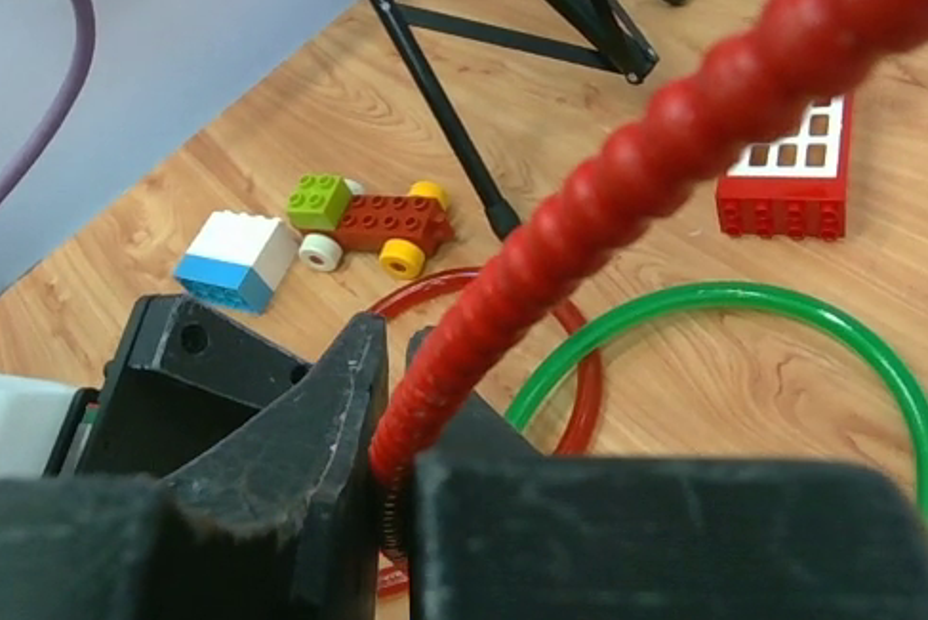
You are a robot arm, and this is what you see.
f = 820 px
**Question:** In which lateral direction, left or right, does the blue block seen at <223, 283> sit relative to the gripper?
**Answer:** left

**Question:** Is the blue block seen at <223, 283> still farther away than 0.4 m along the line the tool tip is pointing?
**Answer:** no

